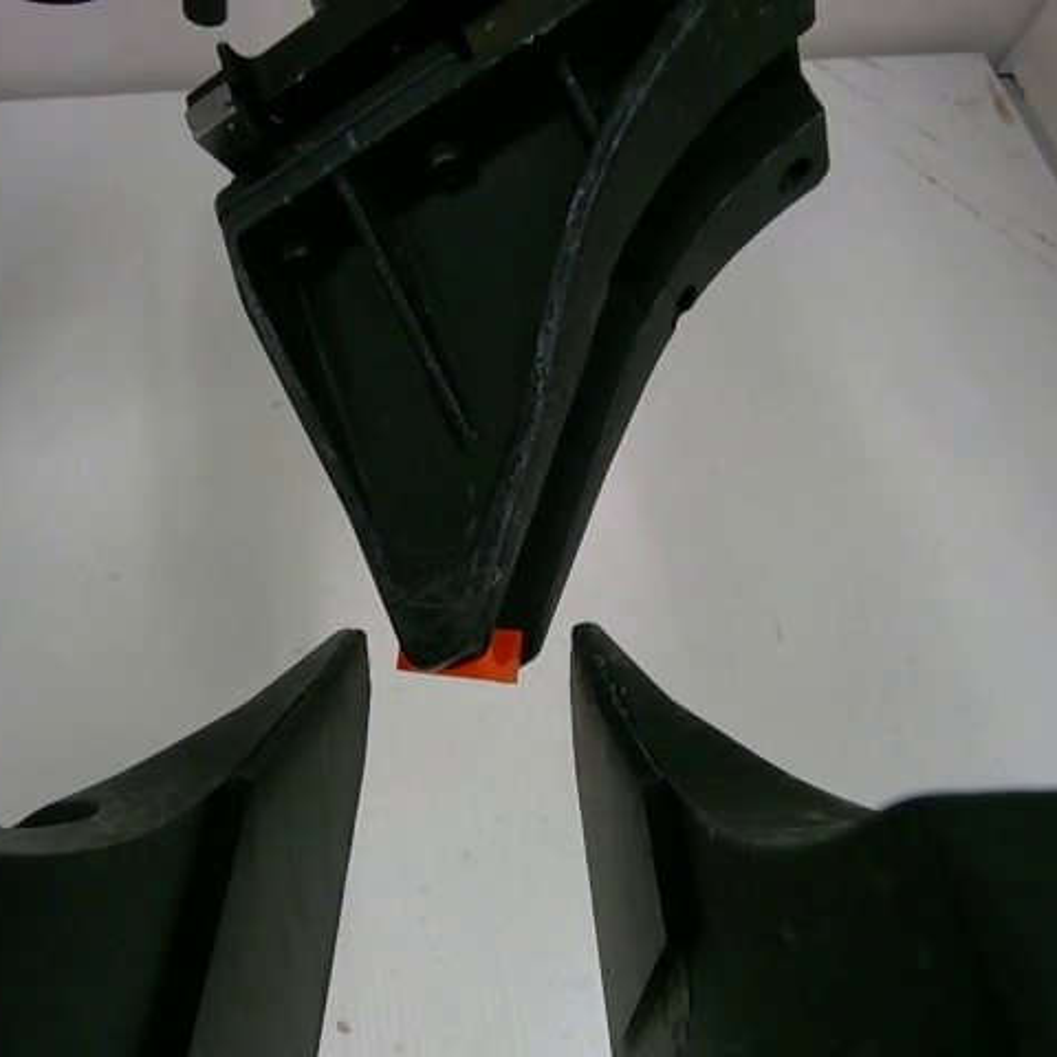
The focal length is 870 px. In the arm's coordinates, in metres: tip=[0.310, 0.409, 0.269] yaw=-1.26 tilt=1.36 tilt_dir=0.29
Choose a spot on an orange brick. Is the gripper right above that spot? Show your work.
Orange brick: at (496, 657)
Going straight down, the gripper lands at: (469, 647)
Error right in the image ~ 0.004 m
Error up in the image ~ -0.002 m
Image right, in the arm's axes = (cos(yaw), sin(yaw)) = (cos(-1.26), sin(-1.26)) = (0.306, -0.952)
Image up, in the arm's axes = (-sin(yaw), cos(yaw)) = (0.952, 0.306)
Move = error right * image right + error up * image up = 0.004 * (0.306, -0.952) + (-0.002) * (0.952, 0.306) = (-0.001, -0.004) m
New position = tip + move = (0.310, 0.409) + (-0.001, -0.004) = (0.309, 0.405) m
Length of the move = sqrt((-0.001)**2 + (-0.004)**2) = 0.004 m
Lined up (within 0.02 m)? 0.004 < 0.02, so yes
